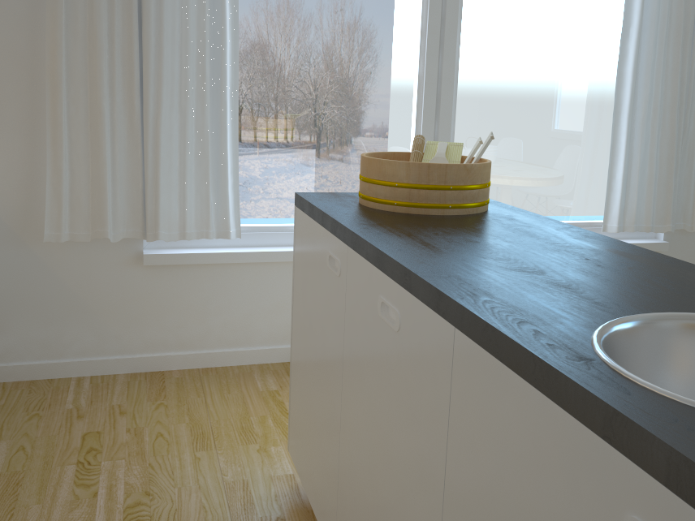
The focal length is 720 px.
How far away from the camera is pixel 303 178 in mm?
3361

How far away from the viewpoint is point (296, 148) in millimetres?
3318

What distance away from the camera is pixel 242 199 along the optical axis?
3305 millimetres

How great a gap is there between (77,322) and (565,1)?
2773 mm

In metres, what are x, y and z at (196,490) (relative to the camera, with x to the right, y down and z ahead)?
(-0.48, 0.72, 2.34)

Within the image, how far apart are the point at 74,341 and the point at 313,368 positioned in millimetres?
1564

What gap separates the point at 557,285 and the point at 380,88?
91.4 inches

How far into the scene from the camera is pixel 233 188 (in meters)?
3.14

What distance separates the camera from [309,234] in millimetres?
2035

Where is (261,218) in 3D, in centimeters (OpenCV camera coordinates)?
(-40, -20, 335)

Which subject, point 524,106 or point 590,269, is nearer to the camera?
point 590,269

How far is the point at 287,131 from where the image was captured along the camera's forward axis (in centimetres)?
329

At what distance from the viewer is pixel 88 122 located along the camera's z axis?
2.90m

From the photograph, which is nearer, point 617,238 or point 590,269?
point 590,269

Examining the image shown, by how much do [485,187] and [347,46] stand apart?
1.58 m

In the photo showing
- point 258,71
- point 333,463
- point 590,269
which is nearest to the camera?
point 590,269

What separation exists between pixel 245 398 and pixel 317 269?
1249 mm

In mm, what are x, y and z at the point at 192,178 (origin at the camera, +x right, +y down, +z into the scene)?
(-651, -346, 3020)

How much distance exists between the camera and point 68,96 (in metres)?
2.87

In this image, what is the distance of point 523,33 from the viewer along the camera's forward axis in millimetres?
3495

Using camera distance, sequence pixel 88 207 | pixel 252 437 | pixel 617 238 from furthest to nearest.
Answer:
pixel 617 238 → pixel 88 207 → pixel 252 437

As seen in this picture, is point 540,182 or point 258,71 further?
point 540,182

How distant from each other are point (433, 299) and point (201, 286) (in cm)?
221
